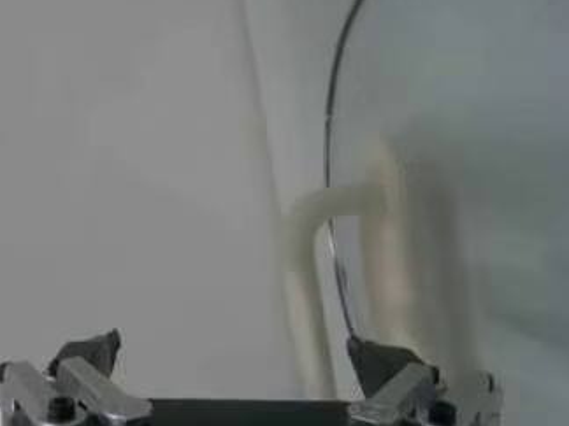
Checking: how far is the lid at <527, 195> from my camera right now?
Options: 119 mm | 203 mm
203 mm
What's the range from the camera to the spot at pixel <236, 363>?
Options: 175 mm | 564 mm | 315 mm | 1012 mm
564 mm
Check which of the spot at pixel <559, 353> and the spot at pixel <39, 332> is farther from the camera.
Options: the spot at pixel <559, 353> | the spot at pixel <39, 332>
the spot at pixel <39, 332>
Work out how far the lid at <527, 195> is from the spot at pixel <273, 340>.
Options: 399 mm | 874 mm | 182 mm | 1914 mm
399 mm
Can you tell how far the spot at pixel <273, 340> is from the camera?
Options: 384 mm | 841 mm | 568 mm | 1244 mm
568 mm
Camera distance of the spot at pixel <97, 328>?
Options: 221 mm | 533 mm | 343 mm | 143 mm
533 mm
